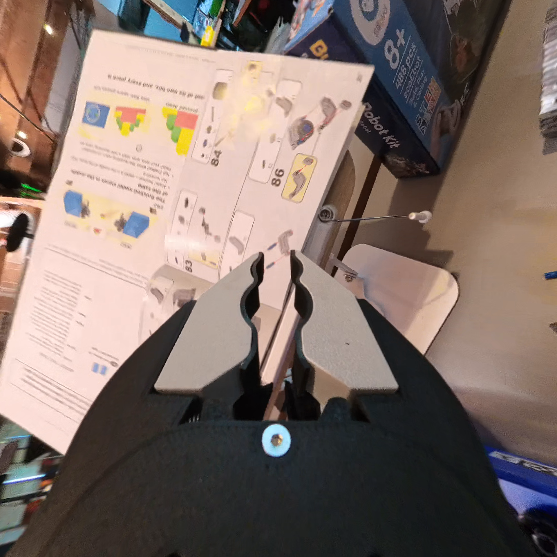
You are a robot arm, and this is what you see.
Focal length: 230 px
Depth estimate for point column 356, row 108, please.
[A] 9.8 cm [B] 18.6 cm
[B] 18.6 cm

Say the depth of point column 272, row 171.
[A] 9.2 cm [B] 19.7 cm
[B] 19.7 cm

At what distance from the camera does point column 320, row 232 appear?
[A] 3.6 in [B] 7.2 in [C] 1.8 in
[B] 7.2 in

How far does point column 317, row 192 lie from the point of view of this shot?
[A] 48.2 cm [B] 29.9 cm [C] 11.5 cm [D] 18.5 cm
[D] 18.5 cm

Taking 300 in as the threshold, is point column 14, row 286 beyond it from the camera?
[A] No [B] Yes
[A] No

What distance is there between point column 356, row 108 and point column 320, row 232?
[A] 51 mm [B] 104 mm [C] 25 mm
[B] 104 mm

